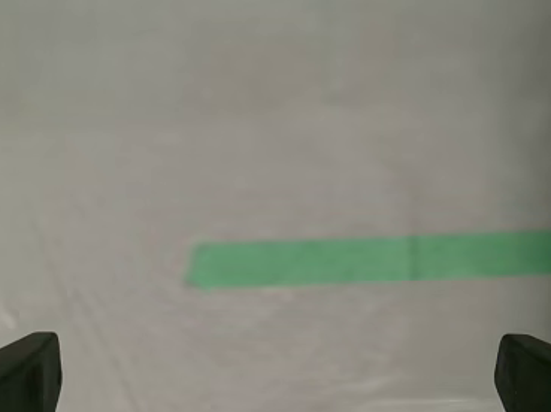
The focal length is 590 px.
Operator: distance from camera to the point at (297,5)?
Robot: 25.5 cm
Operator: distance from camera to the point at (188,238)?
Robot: 24.5 cm
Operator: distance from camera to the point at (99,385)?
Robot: 23.6 cm
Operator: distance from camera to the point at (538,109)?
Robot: 26.4 cm
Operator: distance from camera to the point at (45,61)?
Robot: 24.3 cm
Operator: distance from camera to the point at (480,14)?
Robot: 26.4 cm
